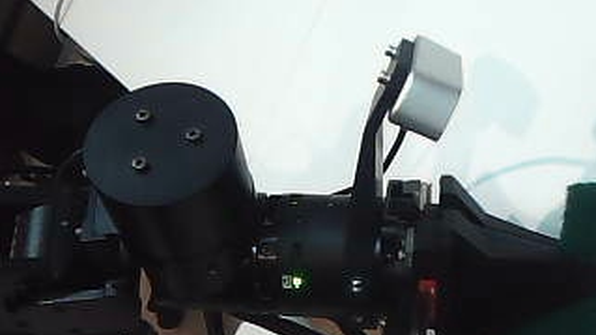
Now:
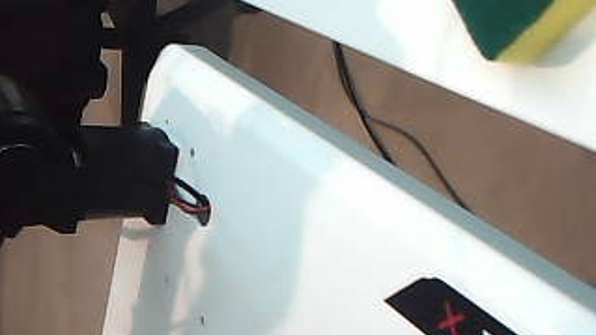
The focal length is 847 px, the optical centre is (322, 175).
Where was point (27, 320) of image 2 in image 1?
out of view
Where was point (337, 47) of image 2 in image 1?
hidden
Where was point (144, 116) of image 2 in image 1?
out of view
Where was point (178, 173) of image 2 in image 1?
out of view
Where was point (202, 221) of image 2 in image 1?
out of view
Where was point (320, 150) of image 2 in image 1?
out of view
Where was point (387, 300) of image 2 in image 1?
out of view
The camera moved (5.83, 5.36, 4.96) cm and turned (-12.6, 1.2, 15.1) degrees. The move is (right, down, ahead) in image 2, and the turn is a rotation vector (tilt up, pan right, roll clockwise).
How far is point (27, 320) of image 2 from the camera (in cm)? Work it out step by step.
Same point in image 1: out of view, so can't triangulate
Depth by eye: about 333.6 cm
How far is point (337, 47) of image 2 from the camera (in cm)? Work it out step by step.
Same point in image 1: hidden, so can't triangulate
Depth by eye: about 162.5 cm
